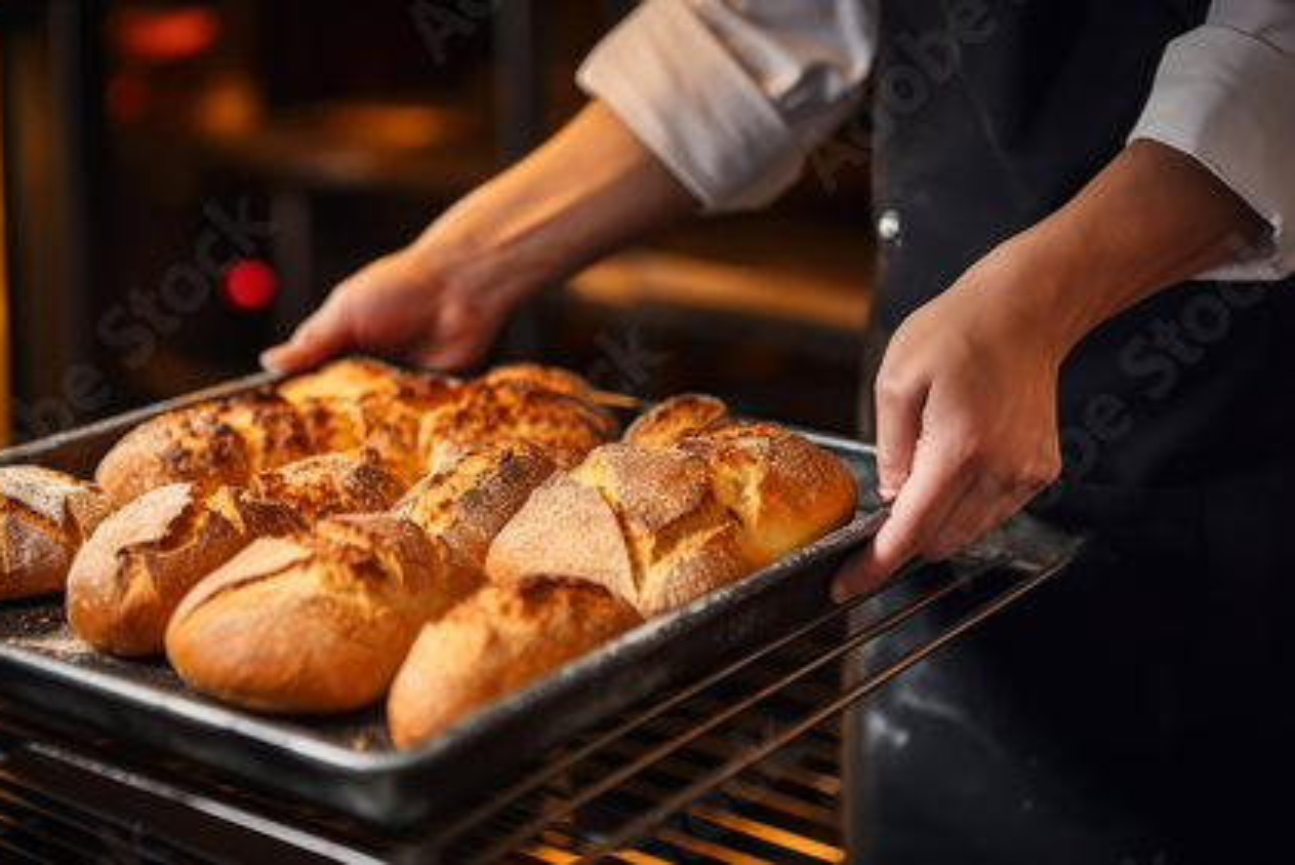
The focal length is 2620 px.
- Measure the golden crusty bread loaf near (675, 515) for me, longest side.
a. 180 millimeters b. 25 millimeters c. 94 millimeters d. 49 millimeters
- a
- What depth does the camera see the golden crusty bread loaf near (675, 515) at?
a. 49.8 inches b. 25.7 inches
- a
